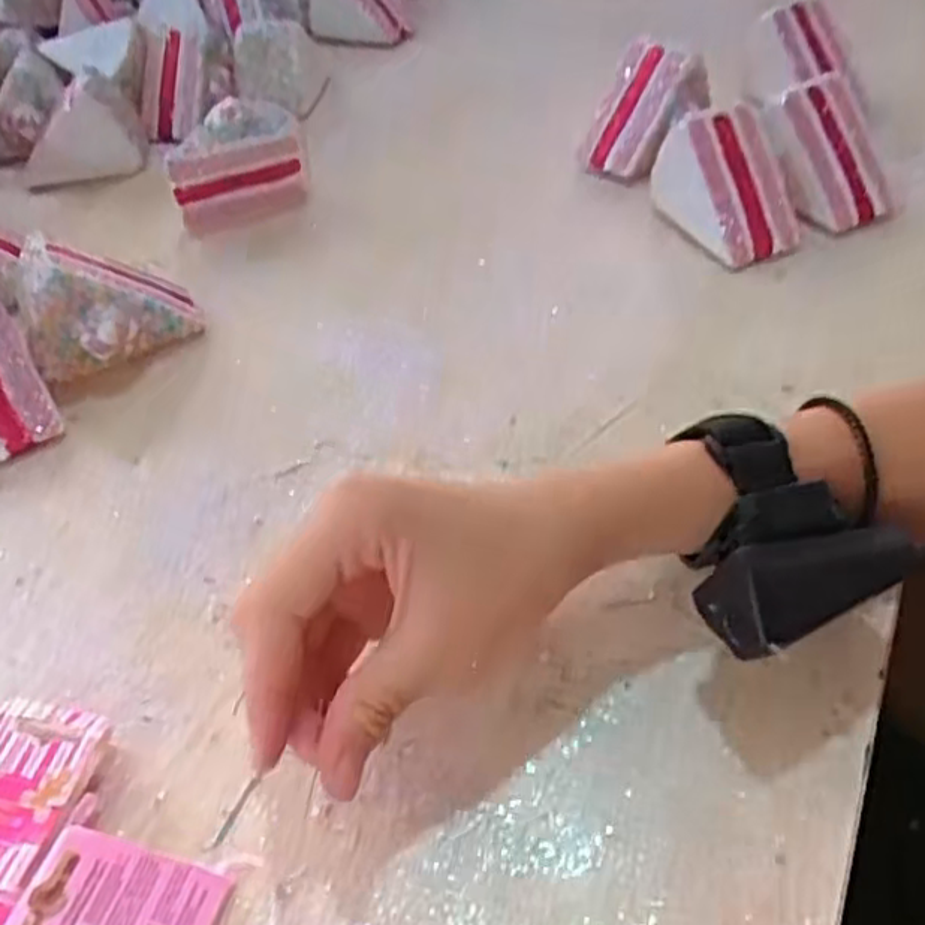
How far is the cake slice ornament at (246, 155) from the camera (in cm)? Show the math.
Edges: (168, 177), (303, 138)
Physical size ≈ 9.0 cm
Apparent size = √((303 − 168)² + (177 − 138)²) = 141 px
Focal length ≈ 900 px
Distance from the camera = focal length × physical size / apparent size = 900 × 9.0 / 141 = 57.4 cm
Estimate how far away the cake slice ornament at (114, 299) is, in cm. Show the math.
Edges: (16, 310), (201, 310)
Physical size ≈ 9.6 cm
Apparent size = 201 − 16 = 185 px
Distance from the camera = focal length × physical size / apparent size = 900 × 9.6 / 185 = 46.7 cm
